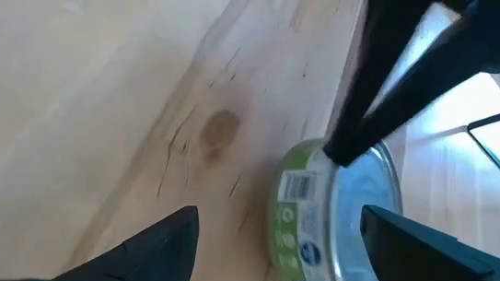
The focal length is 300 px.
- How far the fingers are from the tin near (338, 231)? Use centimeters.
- Approx. 2.5 cm
